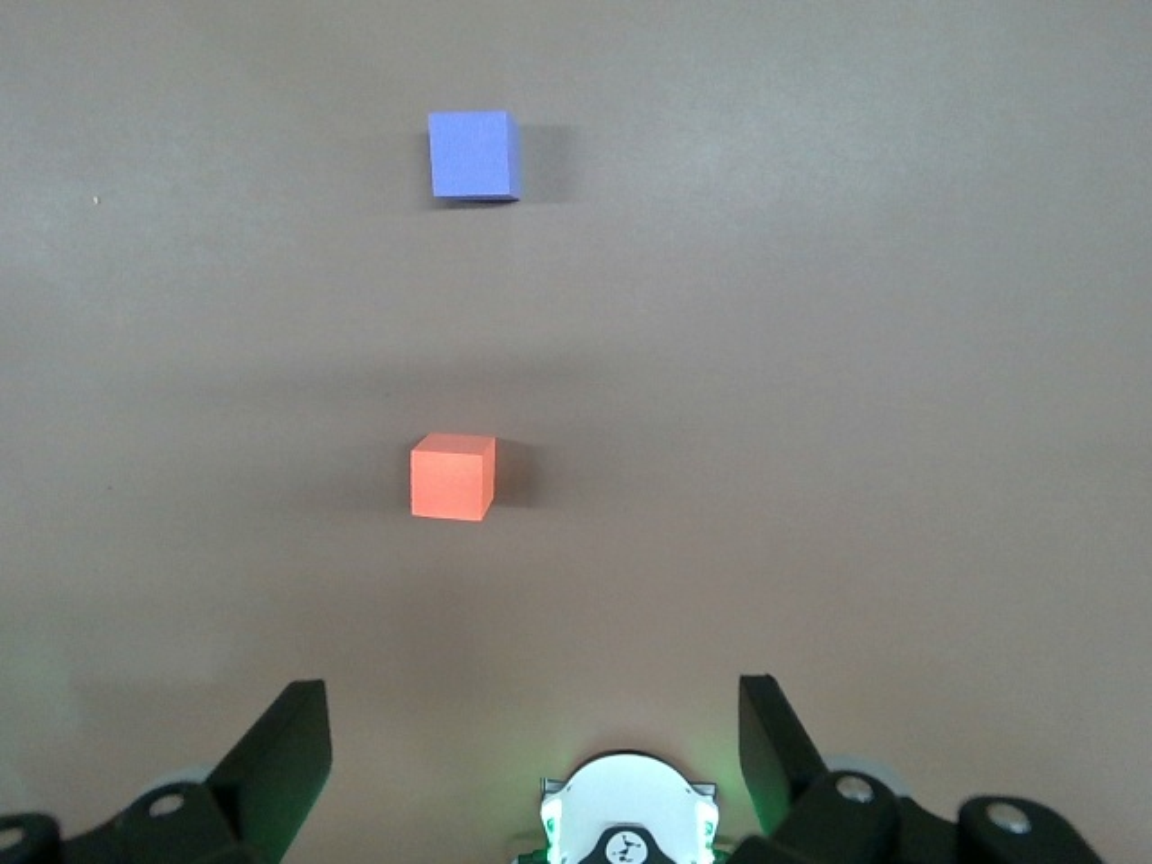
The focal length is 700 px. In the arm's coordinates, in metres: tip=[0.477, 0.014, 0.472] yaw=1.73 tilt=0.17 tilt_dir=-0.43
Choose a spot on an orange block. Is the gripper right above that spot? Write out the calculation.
Orange block: at (454, 467)
Going straight down, the gripper lands at: (613, 365)
Offset right in the picture ≈ -0.134 m
Offset up in the picture ≈ -0.078 m
Picture right, in the arm's axes = (cos(yaw), sin(yaw)) = (cos(1.73), sin(1.73)) = (-0.159, 0.987)
Picture up, in the arm's axes = (-sin(yaw), cos(yaw)) = (-0.987, -0.159)
Move = offset right · picture right + offset up · picture up = -0.134 · (-0.159, 0.987) + (-0.078) · (-0.987, -0.159) = (0.098, -0.120) m
New position = tip + move = (0.477, 0.014) + (0.098, -0.120) = (0.575, -0.106) m
Length of the move = √(0.098² + (-0.120)²) = 0.155 m
Lined up (within 0.02 m)? 0.155 ≥ 0.02, so no
